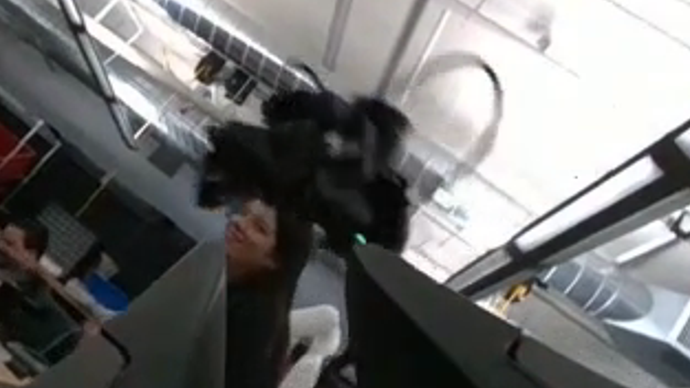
Pixel (x=536, y=151) is how far from the camera?
About 3.46 m
Work out how far pixel (x=538, y=42) is from pixel (x=49, y=51).
About 3.28 m
Is pixel (x=538, y=42) or is pixel (x=49, y=51) the farther one from the camera?
Pixel (x=49, y=51)
